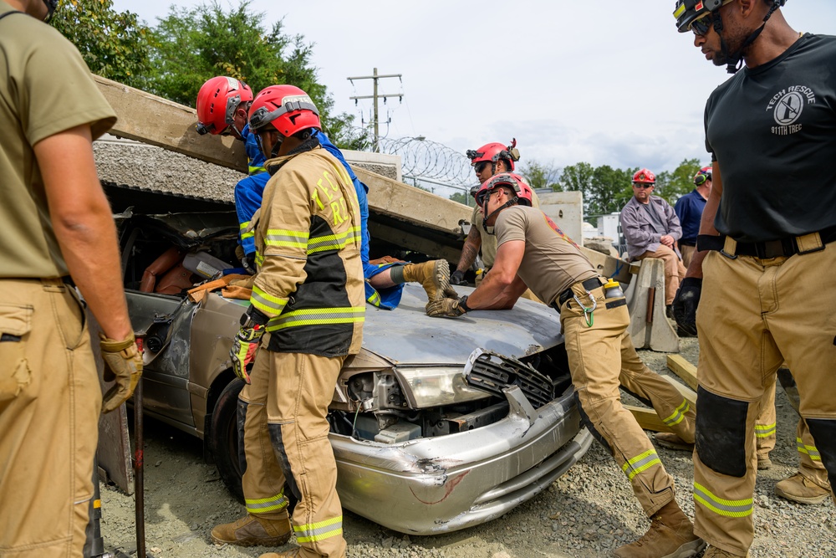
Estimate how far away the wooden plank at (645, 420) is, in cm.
400.8
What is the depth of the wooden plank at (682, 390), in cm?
411.3
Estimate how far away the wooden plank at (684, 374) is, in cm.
520.7
